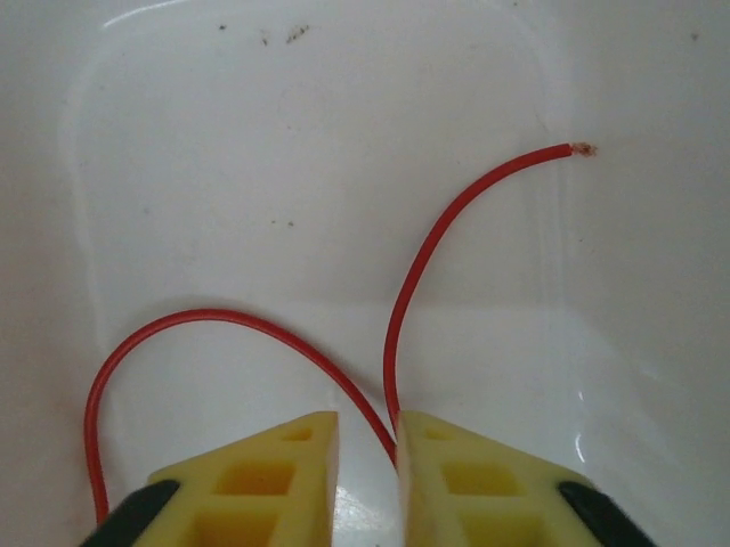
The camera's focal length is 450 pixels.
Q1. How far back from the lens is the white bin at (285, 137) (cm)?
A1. 11.1 cm

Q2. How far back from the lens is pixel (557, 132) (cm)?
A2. 10.6 cm

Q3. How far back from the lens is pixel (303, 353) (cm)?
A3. 11.8 cm

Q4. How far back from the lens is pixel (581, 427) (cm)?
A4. 11.7 cm

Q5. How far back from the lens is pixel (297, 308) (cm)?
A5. 11.8 cm

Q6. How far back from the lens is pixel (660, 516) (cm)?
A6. 10.3 cm

